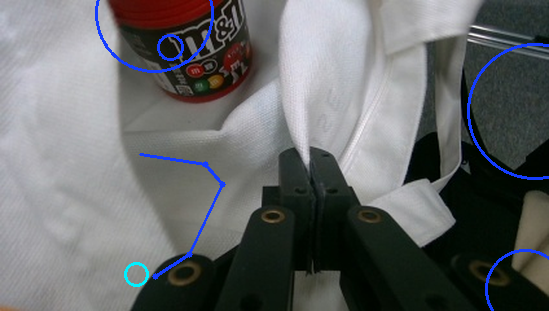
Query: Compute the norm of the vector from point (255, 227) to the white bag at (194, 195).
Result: About 0.065 m
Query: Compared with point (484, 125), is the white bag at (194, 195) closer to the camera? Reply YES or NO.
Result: YES
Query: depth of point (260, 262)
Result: About 0.056 m
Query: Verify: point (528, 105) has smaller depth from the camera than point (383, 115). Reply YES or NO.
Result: NO
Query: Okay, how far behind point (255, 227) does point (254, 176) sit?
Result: About 0.058 m
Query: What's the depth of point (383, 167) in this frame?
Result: About 0.127 m
